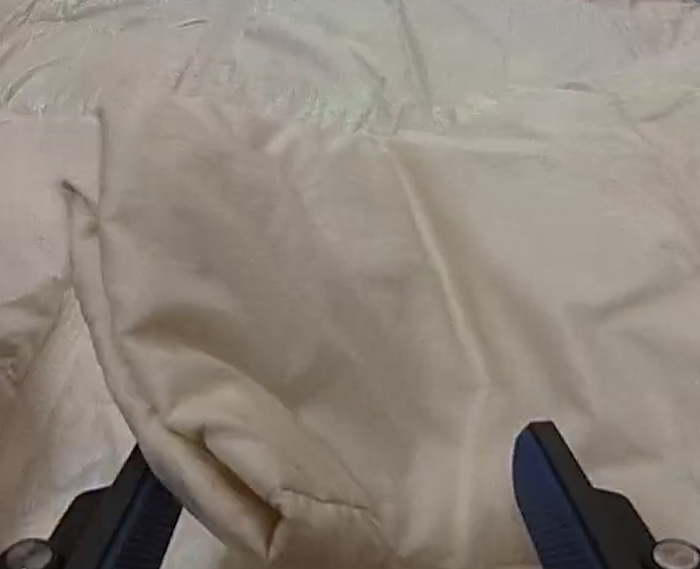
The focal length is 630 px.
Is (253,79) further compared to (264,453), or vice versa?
(253,79)

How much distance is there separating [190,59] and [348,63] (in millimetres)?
78

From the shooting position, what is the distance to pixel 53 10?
12.78 inches

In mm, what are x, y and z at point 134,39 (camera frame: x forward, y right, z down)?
(298, -113, -128)

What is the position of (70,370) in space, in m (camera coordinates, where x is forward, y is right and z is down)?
(0.209, -0.100, 0.031)

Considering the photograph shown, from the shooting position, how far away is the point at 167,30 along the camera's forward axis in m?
0.298

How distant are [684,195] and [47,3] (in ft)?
1.190

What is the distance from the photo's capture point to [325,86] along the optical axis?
267mm

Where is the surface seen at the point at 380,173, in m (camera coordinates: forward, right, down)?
(0.212, 0.010, -0.038)

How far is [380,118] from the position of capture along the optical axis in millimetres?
254

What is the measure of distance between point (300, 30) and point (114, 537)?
10.23 inches

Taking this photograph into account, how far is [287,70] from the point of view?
0.275 metres

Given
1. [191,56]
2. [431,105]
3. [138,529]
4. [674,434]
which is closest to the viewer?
[138,529]

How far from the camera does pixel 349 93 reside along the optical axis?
26.3 cm

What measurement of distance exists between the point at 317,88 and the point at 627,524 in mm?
229

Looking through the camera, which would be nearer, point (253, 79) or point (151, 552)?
point (151, 552)

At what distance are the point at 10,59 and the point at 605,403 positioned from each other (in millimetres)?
346

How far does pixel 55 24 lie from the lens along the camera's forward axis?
317mm

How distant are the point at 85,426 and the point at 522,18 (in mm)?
259

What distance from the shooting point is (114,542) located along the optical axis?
8.0cm

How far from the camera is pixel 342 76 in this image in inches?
10.62

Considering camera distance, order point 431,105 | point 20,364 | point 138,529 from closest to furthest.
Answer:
point 138,529 < point 20,364 < point 431,105

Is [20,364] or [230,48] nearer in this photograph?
[20,364]
